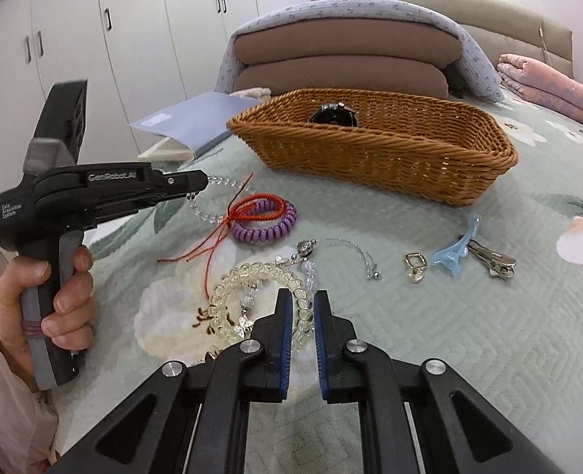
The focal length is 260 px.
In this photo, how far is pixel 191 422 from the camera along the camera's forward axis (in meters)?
0.059

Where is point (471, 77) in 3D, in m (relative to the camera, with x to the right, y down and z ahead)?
(0.487, -0.436, 0.465)

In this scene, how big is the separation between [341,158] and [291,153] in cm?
5.3

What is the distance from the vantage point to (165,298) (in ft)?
0.561

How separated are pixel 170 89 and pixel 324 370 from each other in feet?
4.862

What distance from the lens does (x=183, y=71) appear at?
1128 millimetres

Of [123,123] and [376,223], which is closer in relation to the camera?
[376,223]

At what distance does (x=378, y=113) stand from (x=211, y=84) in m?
1.446

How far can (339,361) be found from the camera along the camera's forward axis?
0.244ft

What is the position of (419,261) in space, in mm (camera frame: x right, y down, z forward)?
(88, 17, 161)

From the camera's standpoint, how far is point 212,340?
14.2 centimetres

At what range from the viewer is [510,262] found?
12.9cm

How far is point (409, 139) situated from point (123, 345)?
257mm

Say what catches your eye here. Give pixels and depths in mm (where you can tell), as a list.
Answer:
- purple coil hair tie [267,229]
- clear bracelet [206,216]
- small metal charm [416,267]: 158 mm
- silver chain [368,264]
- wicker basket [346,130]: 188 mm
- red cord bracelet [263,207]

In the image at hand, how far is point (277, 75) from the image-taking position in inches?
23.91

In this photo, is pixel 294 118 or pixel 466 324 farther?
pixel 294 118

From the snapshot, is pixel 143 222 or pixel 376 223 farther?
pixel 143 222

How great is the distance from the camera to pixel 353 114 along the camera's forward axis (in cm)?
25.4
